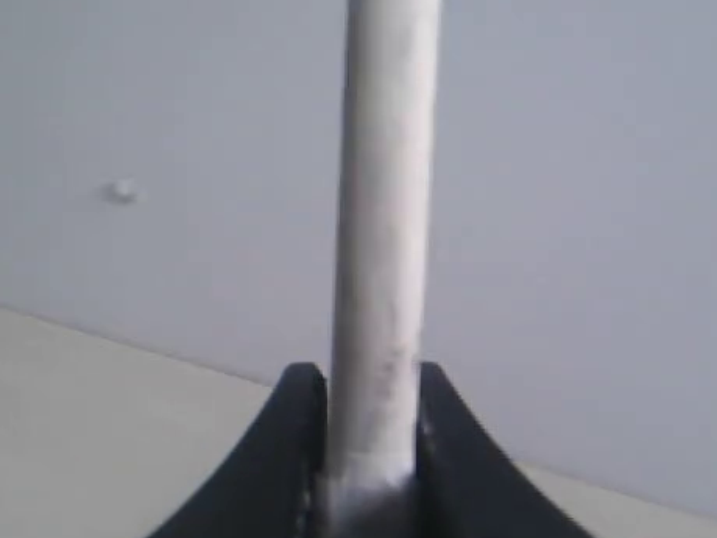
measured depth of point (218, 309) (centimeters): 53.1
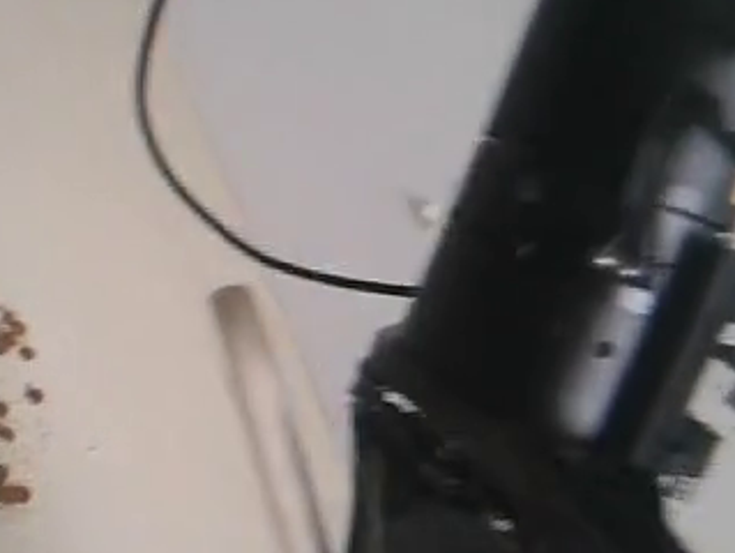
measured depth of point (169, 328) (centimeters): 67.1
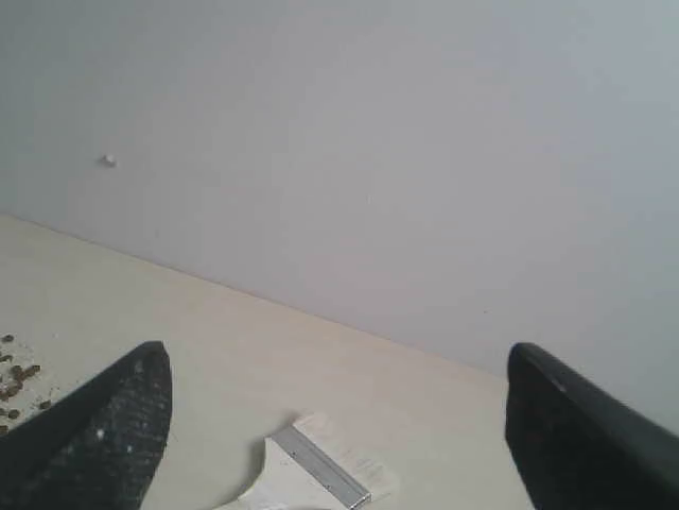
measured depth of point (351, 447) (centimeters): 49.0
